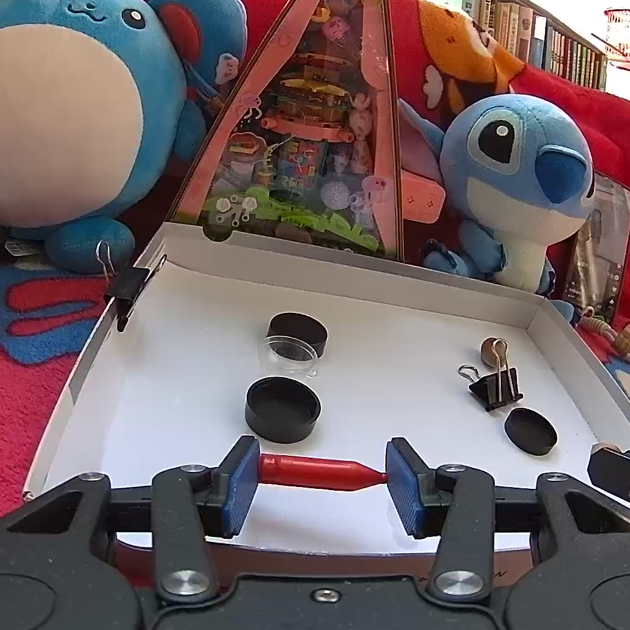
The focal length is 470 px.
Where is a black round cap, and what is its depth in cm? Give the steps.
Location: (281, 408)
Edge pixels: (246, 397), (315, 422)
Apparent span = √((315 - 246)² + (422 - 397)²) = 73 px
Physical span ≈ 3.3 cm
Distance = focal length × physical span / apparent span = 470 × 3.3 / 73 = 21.2 cm
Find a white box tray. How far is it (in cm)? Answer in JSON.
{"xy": [153, 396], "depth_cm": 20.5}
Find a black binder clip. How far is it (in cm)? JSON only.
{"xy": [496, 390], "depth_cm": 26.8}
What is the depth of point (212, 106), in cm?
28.4
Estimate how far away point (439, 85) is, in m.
0.373
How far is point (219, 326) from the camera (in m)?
0.265
